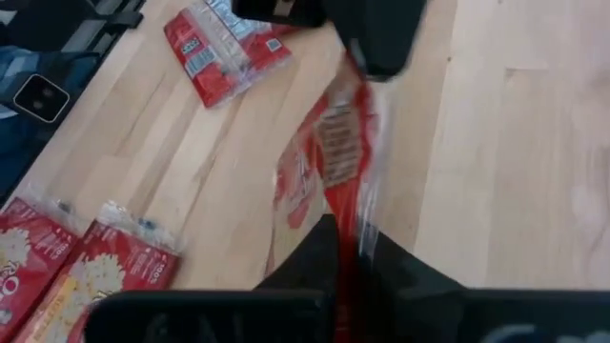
[request] How far are the spot at pixel (514, 148) and the spot at pixel (488, 48) from each other? Answer in mm. Roughly is fine. Digits only.
[reply] 100
[request] distance camera the spot at pixel (476, 87)
Answer in mm. Roughly is fine. Digits only.
[reply] 252
[request] Camera distance of the spot at pixel (488, 48)? Answer in mm. Roughly is fine. Digits only.
[reply] 266
[request] Tell me which of the spot at pixel (315, 91) and the spot at pixel (514, 148) is more distant from the lens.
[reply] spot at pixel (315, 91)
[request] Based on this photo, what's the distance between the spot at pixel (173, 150) and the spot at pixel (315, 91)? Answer in mm. Roughly is fine. Digits only.
[reply] 148
[request] Need depth of the spot at pixel (515, 125) from the camera. Answer in mm. Roughly is fine. Digits only.
[reply] 231
